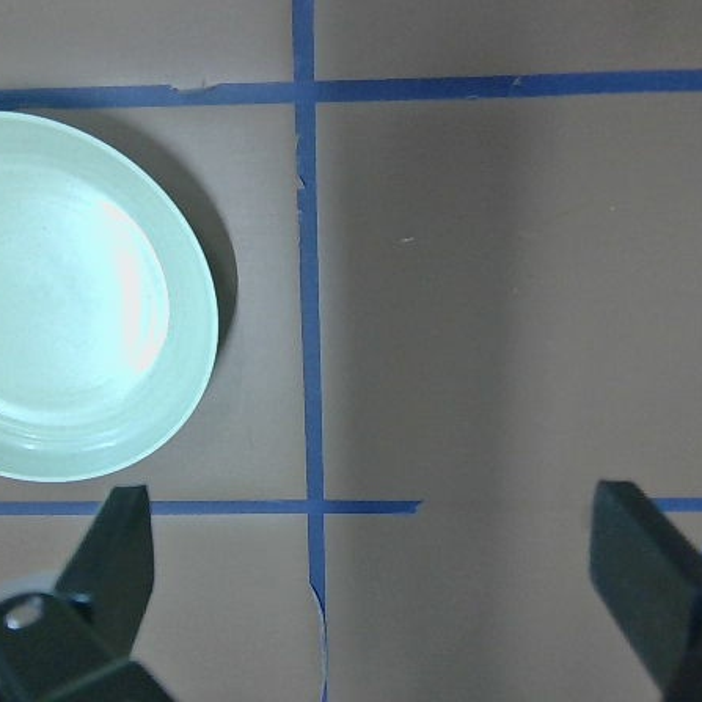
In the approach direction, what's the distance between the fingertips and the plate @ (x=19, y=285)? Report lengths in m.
0.227
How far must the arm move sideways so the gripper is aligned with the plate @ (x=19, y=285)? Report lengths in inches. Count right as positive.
-6.8
